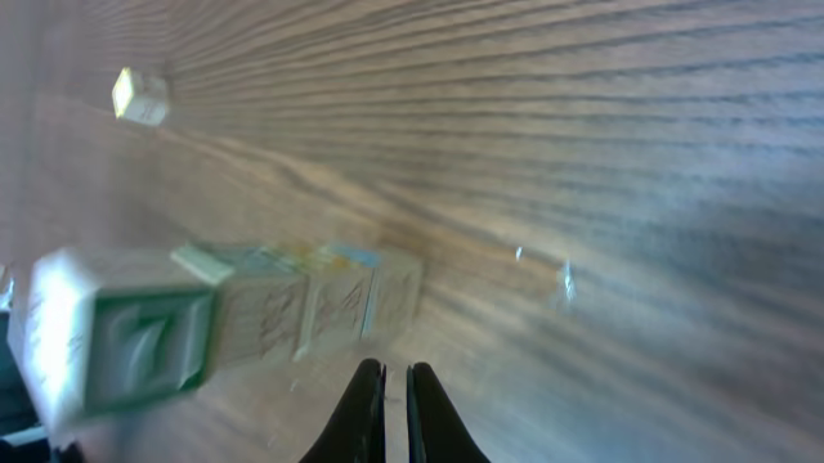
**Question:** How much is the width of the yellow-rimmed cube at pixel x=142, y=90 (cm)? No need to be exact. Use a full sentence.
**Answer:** The yellow-rimmed cube at pixel x=142, y=90 is roughly 4 centimeters across.

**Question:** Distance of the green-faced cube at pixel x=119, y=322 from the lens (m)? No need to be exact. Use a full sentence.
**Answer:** The z-distance from the camera to the green-faced cube at pixel x=119, y=322 is 0.09 meters.

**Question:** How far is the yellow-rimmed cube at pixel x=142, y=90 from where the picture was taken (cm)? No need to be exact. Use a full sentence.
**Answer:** The distance from the camera to the yellow-rimmed cube at pixel x=142, y=90 is 33 centimeters.

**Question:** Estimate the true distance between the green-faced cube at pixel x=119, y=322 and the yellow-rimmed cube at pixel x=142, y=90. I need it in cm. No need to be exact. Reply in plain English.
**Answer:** Straight-line distance, the green-faced cube at pixel x=119, y=322 to the yellow-rimmed cube at pixel x=142, y=90: 31 centimeters.

